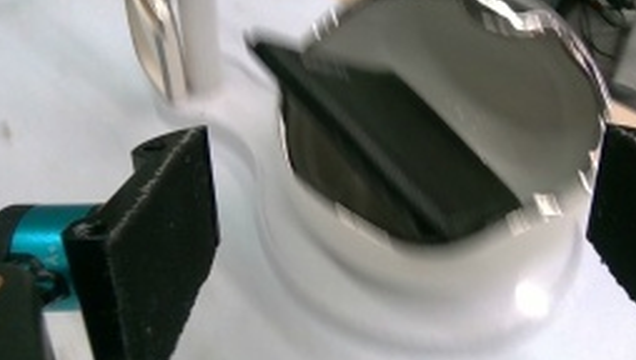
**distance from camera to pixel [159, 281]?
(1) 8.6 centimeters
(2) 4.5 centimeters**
(1) 8.6 centimeters

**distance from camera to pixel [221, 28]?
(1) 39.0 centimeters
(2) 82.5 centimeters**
(1) 39.0 centimeters

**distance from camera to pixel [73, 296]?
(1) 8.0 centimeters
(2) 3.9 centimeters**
(1) 8.0 centimeters

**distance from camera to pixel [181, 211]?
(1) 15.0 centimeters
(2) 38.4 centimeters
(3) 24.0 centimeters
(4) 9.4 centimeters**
(4) 9.4 centimeters

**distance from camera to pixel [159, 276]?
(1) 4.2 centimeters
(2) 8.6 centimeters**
(2) 8.6 centimeters

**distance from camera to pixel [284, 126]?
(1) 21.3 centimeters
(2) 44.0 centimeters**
(1) 21.3 centimeters

